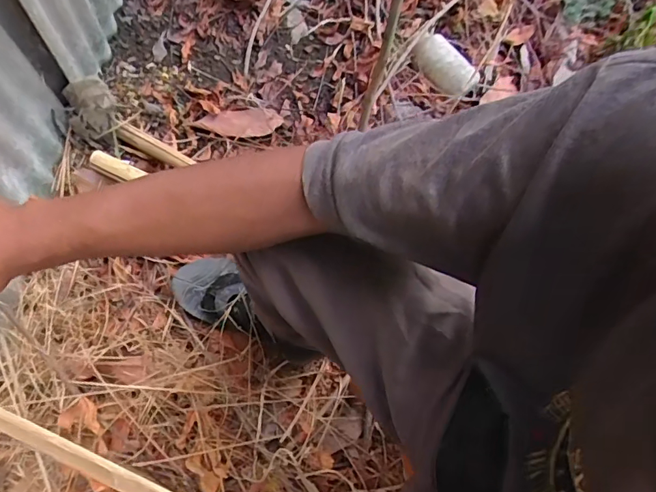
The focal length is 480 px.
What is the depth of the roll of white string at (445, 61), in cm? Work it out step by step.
Edges: (420, 38), (472, 90)
True size ~ 16.3 cm
Size in pixels = sqrt((472 - 420)**2 + (90 - 38)**2) = 74 px
Distance from the camera = focal length * true size / size in pixels = 480 * 16.3 / 74 = 105.7 cm
